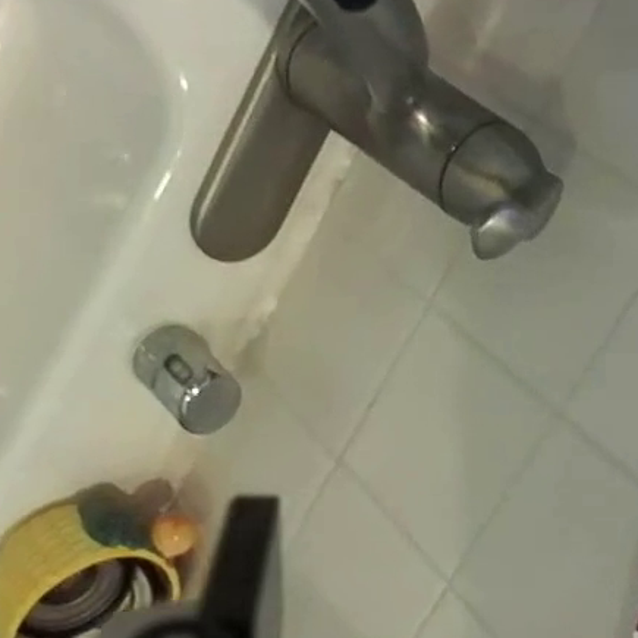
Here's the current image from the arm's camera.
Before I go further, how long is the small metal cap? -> 7.6 centimetres.
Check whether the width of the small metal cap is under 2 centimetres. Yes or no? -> No.
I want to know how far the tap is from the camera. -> 51.1 centimetres.
